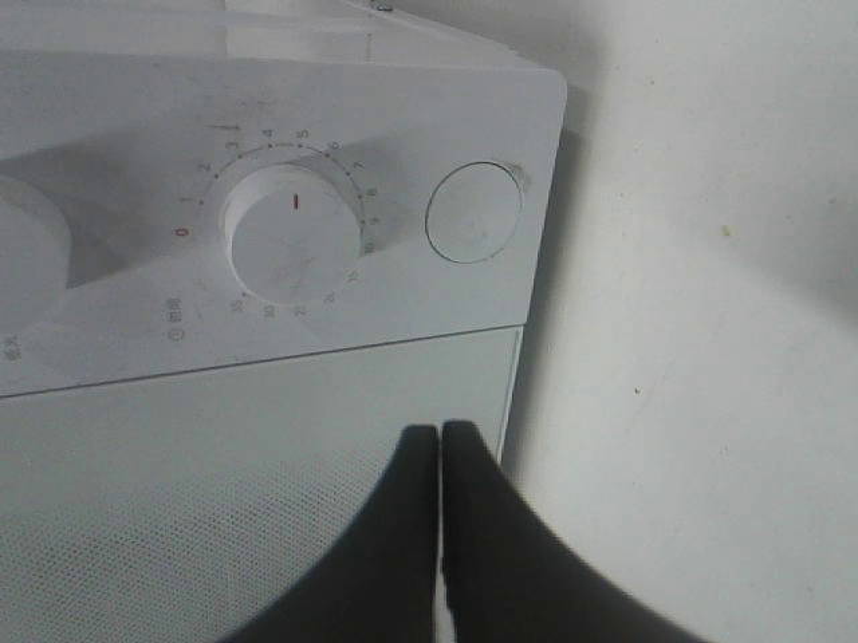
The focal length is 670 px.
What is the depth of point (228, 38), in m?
0.196
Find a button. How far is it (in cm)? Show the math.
Location: (471, 210)
Edges: (473, 162), (473, 261)
Apparent span = 261 - 162 = 99 px
True span ≈ 3.4 cm
Distance from the camera = focal length × true span / apparent span = 670 × 3.4 / 99 = 23.0 cm
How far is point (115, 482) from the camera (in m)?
0.218
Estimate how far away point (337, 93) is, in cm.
18.6
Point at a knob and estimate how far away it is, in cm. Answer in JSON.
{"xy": [292, 241], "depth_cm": 18.5}
